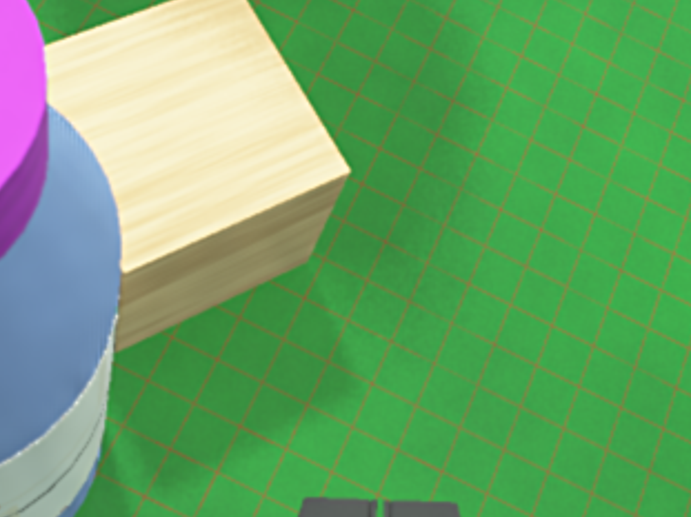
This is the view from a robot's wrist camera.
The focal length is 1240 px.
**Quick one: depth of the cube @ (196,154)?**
approx. 0.180 m

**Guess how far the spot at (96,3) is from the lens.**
approx. 0.228 m

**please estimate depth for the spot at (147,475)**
approx. 0.198 m

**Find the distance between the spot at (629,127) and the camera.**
approx. 0.242 m

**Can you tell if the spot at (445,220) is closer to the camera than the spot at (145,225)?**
no

